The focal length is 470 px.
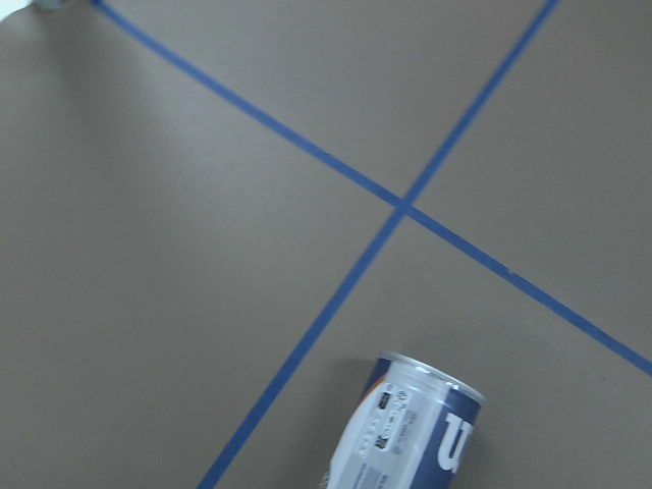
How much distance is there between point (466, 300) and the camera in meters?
0.38

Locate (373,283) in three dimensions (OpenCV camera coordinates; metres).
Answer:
(0.038, 0.030, 0.383)

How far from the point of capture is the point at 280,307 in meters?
0.38

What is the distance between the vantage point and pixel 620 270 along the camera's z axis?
39.6 cm

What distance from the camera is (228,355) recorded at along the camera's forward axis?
0.36 metres

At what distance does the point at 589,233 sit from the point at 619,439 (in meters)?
0.16

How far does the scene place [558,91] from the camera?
445 millimetres

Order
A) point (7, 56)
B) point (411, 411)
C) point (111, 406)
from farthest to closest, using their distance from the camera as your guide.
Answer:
point (7, 56) → point (111, 406) → point (411, 411)

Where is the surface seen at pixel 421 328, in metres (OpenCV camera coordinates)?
(0.075, 0.065, 0.374)

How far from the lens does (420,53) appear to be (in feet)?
1.48

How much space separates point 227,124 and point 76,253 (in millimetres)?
165

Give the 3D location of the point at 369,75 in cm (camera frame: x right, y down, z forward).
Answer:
(4.0, -15.9, 44.1)

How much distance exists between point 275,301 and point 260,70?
0.708 ft

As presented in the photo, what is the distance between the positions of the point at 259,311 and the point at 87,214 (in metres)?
0.17

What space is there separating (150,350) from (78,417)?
67mm

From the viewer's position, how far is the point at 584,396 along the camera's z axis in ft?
1.19

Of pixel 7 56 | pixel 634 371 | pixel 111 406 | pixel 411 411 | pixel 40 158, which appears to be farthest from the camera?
pixel 7 56

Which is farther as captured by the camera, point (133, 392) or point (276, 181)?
point (276, 181)

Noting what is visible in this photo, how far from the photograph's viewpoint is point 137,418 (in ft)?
1.14

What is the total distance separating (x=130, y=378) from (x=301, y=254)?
0.526ft

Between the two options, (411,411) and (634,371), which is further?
(634,371)

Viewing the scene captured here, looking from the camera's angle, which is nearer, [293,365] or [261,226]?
[293,365]

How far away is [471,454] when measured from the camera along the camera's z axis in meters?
0.35
